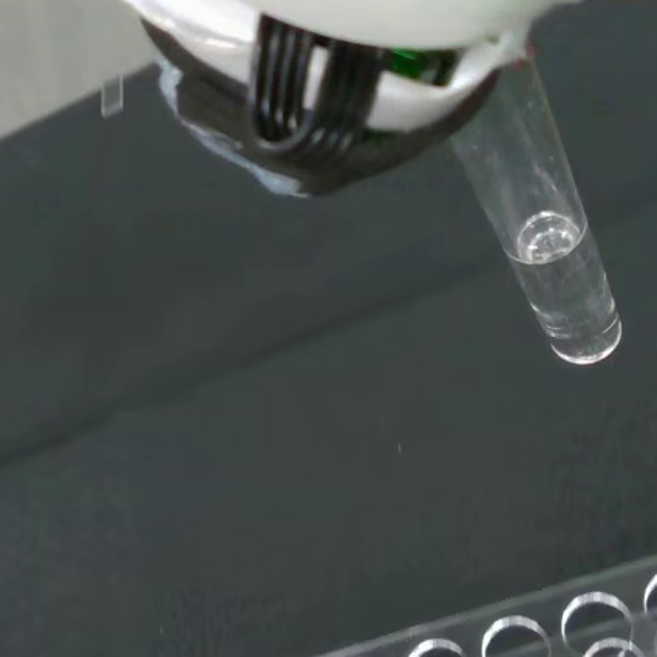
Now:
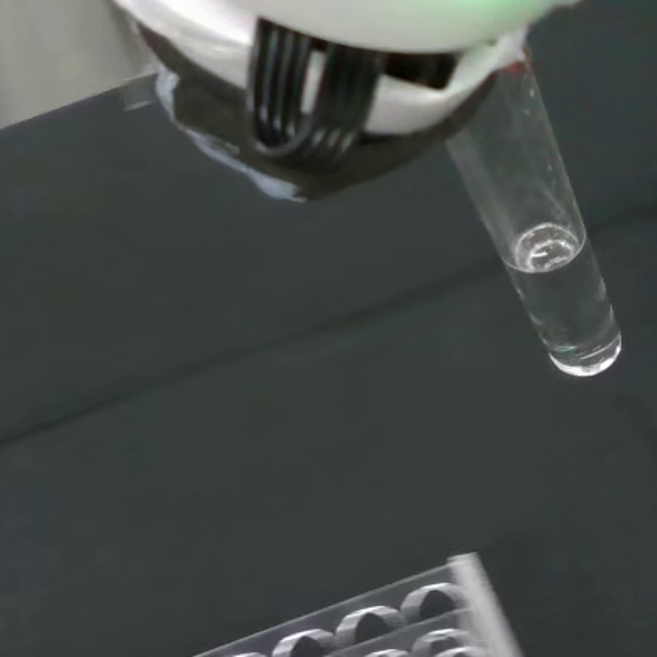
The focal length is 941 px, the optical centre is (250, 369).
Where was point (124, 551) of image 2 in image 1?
[509, 435]
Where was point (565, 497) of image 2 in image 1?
out of view
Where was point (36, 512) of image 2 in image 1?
[393, 394]
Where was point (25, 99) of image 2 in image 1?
out of view
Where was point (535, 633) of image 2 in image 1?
out of view
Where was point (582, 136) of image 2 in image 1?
out of view
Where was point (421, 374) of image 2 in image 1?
out of view
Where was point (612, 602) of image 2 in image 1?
out of view
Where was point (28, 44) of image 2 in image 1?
out of view
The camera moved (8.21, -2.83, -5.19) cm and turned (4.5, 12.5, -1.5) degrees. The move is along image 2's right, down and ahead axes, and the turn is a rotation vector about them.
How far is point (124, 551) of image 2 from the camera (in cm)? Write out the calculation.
Same point in image 1: (509, 435)
Lens distortion: small
With the camera's turn undone = (509, 435) rotated by (-4.5, -12.5, 1.5) degrees = (296, 510)
Parallax in x = 296 - 124 = 172 px
Pixels from centre = 296 - 250 = 46 px
Depth = (focal length * move right - pixels from centre * move ahead) / parallax = (941 * 8.21 - 46 * (-5.19)) / 172 = (7725.61 - (-238.74)) / 172 = 7964.35 / 172 = 46.3 cm
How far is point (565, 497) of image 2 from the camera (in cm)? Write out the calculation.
Same point in image 1: out of view, so can't triangulate
Depth by eye: about 42.8 cm
